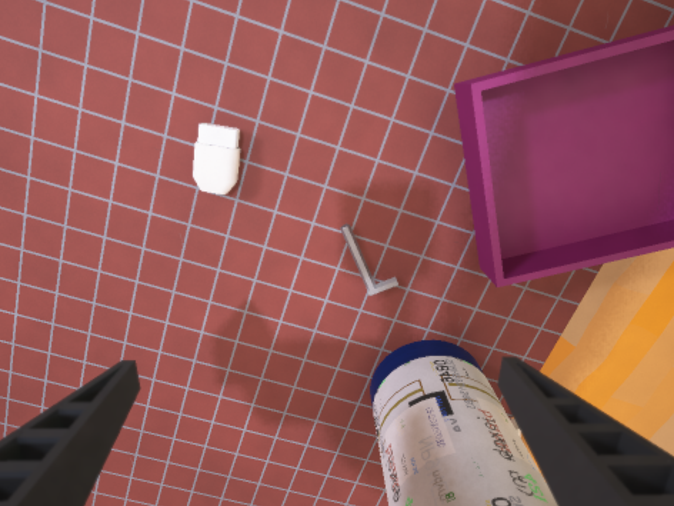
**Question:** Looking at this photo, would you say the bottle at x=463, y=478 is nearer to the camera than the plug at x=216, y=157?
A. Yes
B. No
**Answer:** A. Yes

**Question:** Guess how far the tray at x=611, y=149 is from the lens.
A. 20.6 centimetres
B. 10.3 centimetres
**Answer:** A. 20.6 centimetres

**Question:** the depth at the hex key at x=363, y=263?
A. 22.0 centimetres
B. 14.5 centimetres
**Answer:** A. 22.0 centimetres

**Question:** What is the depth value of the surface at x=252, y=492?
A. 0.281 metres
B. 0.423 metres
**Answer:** A. 0.281 metres

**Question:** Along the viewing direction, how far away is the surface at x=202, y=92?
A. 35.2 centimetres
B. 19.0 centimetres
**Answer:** B. 19.0 centimetres

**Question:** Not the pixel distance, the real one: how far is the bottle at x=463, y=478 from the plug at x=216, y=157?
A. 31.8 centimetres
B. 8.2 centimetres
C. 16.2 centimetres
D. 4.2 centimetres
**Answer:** C. 16.2 centimetres

